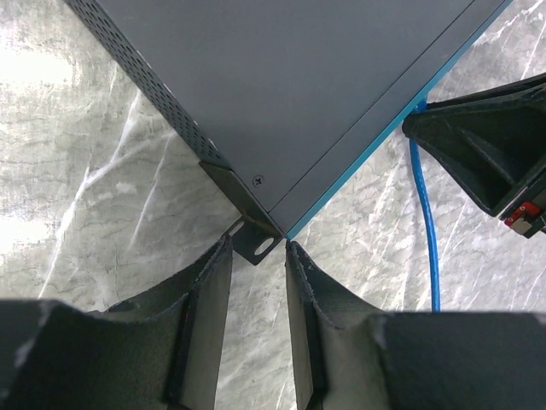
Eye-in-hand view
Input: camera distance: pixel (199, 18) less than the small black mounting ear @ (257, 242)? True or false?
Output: true
